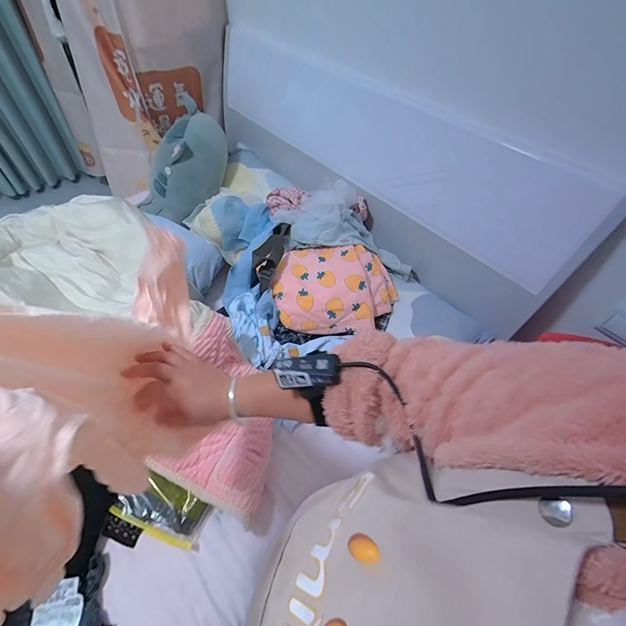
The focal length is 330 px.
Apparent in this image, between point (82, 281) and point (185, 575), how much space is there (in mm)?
721

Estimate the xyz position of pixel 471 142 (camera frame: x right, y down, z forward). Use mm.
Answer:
(398, -428, 821)

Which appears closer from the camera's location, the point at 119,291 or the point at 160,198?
the point at 119,291

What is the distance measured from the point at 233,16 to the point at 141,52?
376mm

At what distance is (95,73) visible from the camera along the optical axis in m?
1.216

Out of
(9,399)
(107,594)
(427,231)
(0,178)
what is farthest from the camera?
(0,178)

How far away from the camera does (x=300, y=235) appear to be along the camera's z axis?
989 millimetres

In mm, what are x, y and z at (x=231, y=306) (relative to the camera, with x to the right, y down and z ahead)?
(-239, -20, 965)

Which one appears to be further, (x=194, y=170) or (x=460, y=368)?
(x=194, y=170)

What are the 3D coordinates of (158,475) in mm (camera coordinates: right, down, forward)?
(-339, 357, 719)

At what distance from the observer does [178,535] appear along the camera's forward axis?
0.687 m

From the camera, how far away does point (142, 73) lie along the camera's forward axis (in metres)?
1.232

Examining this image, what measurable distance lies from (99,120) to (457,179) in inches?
55.21

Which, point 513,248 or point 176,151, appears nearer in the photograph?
point 513,248

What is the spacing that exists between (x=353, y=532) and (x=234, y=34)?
5.438ft

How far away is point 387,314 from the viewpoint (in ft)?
2.993

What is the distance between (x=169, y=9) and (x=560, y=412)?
1.615m

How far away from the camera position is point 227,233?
1.073m

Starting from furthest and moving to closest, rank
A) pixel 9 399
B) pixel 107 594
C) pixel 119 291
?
1. pixel 119 291
2. pixel 107 594
3. pixel 9 399

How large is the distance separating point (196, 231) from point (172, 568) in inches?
36.07

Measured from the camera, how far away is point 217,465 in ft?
2.369

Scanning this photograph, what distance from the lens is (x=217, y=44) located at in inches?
52.01

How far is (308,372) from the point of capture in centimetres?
34.9
